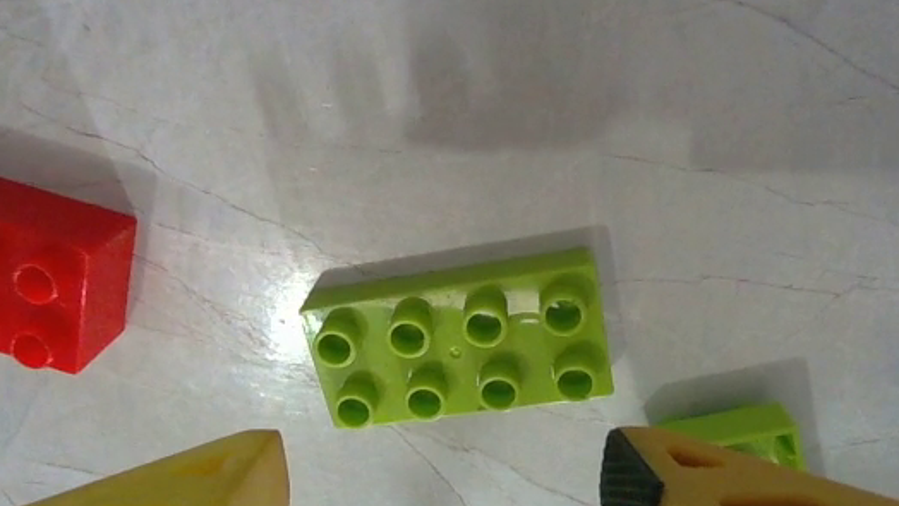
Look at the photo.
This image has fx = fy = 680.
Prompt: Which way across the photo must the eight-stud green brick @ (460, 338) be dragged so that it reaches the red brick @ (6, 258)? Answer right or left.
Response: left

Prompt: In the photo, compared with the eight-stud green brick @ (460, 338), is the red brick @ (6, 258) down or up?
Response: up

